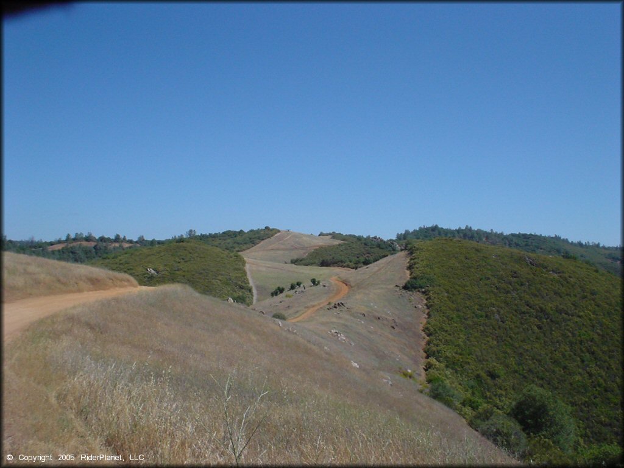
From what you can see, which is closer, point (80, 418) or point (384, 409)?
point (80, 418)

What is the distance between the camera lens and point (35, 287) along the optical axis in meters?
11.5

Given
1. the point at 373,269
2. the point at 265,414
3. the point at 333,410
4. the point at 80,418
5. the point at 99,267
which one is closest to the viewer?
the point at 80,418

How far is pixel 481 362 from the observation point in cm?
4191

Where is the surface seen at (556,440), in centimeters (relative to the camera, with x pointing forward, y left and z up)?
(2605, -1357, -1147)

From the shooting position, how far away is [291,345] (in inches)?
1020

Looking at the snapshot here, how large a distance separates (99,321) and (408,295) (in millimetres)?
43590

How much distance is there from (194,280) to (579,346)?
113 feet

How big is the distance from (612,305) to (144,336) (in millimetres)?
46259

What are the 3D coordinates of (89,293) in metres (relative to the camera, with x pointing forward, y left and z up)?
(19.72, 9.35, -2.49)

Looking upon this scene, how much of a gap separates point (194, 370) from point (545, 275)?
49449 mm

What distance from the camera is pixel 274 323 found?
97.1 feet

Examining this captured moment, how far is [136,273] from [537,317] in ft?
124

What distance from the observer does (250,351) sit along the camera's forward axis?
824 inches

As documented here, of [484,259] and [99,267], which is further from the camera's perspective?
[484,259]

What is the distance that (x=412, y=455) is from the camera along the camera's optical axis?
762 centimetres

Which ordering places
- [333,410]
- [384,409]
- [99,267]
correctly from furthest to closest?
1. [99,267]
2. [384,409]
3. [333,410]

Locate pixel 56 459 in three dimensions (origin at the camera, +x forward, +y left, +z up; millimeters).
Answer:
(5438, 2952, -2613)

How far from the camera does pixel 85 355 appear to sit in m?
11.6

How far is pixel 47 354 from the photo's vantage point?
10.1 metres

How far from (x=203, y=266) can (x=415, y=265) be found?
32001 mm

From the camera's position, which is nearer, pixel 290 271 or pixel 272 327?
pixel 272 327

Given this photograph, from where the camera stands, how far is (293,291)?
192 ft
